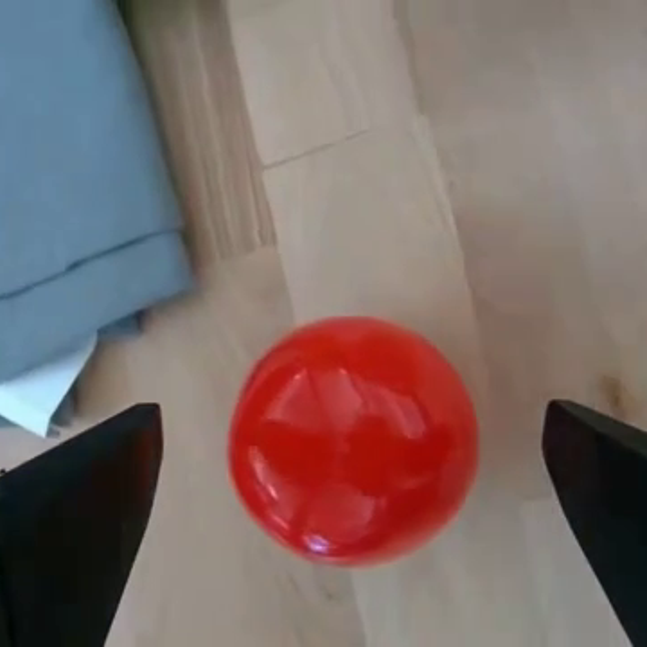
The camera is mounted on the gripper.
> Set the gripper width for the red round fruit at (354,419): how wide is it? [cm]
approximately 5.4 cm
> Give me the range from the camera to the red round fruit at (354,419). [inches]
approximately 4.6 in
